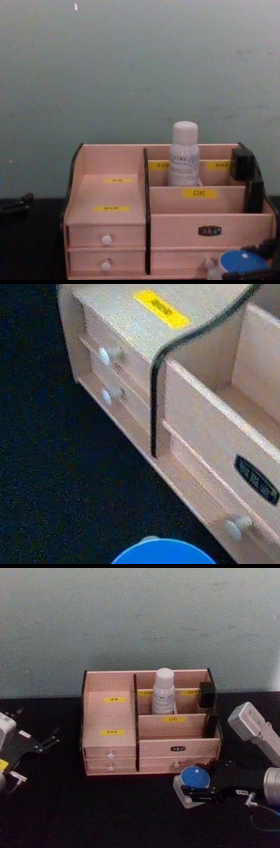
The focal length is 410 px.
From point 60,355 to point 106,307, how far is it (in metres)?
0.113

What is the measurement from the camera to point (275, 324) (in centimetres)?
22.5

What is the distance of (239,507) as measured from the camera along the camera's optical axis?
0.233 metres

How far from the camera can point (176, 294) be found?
0.946 feet

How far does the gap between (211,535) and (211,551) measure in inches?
0.43

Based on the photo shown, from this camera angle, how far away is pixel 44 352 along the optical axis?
1.257ft

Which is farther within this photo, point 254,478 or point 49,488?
point 49,488

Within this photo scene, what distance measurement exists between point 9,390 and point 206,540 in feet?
0.681

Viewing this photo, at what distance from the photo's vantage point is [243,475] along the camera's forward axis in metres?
0.209

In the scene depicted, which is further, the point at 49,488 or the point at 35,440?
the point at 35,440

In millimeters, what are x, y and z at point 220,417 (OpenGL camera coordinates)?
(41, 3, -207)

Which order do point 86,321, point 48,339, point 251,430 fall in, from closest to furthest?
point 251,430, point 86,321, point 48,339

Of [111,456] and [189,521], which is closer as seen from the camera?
[189,521]

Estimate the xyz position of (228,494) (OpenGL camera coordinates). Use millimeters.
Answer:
(53, -42, -239)

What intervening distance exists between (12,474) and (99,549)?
0.288ft

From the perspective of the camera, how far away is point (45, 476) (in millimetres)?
288

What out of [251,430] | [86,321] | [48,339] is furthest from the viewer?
[48,339]

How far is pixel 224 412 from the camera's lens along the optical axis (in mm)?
203

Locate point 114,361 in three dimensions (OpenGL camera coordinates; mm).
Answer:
(-17, 42, -283)

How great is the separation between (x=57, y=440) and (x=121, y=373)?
7.2cm

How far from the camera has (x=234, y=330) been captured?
0.247 m

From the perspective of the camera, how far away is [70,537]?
10.05 inches

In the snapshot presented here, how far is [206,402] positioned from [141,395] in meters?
0.070
